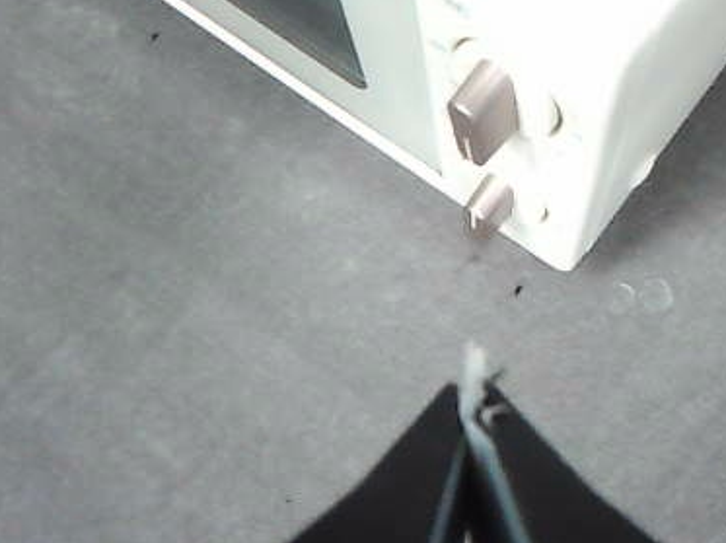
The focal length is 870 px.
Q1. Judge whether the spot at (633, 209) lies more than 9 inches away from the camera.
A1. yep

Q2. What depth does the camera see the spot at (627, 471) at?
A2. 13.8 inches

Q3. I need to know: is the spot at (399, 366) over 30 inches from the camera?
A3. nope

